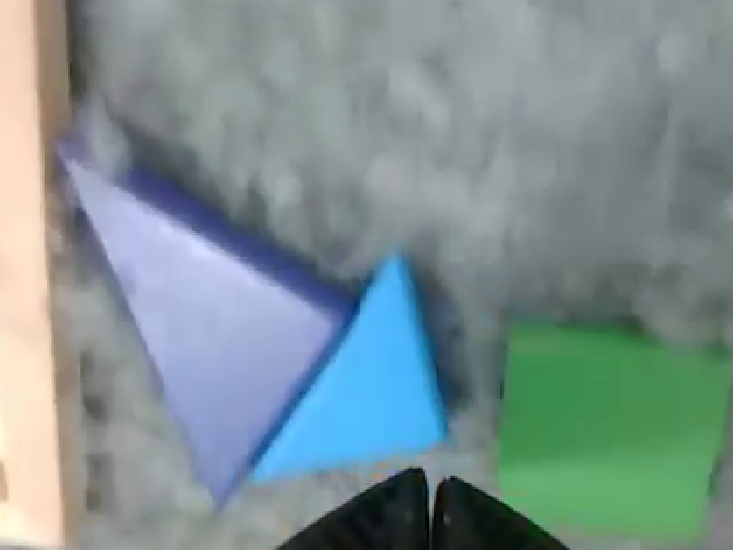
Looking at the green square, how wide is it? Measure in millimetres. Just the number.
37
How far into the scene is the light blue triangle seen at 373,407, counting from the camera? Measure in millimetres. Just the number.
133
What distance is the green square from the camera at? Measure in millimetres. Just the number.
133
